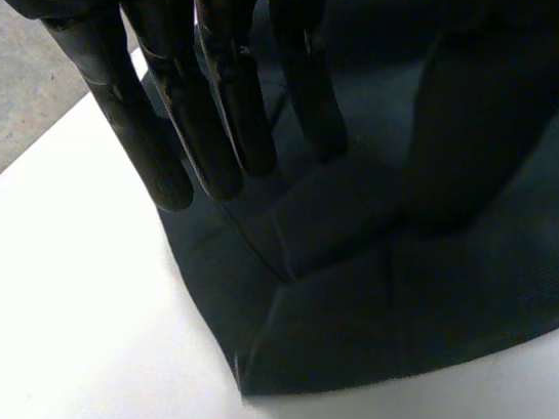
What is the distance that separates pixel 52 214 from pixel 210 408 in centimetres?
23.6

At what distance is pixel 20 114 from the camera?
1.586 feet

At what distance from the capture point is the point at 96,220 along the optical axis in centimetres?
25.9

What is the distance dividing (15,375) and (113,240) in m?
0.08

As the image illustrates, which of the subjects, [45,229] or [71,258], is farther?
[45,229]

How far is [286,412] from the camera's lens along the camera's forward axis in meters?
0.12

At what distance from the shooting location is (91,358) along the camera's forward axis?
0.17 metres

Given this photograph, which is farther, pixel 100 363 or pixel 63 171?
pixel 63 171

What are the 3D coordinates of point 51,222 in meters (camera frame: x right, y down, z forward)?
(-0.166, 0.010, 0.296)

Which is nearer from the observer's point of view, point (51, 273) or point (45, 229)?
point (51, 273)

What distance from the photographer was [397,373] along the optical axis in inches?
4.39

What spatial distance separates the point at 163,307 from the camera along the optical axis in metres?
0.17

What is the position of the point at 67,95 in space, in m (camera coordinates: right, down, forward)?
(-0.267, -0.143, 0.513)

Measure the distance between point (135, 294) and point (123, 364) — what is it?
35mm

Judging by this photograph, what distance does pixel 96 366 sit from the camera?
0.17 meters

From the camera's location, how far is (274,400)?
0.403 ft

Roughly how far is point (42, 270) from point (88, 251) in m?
0.04

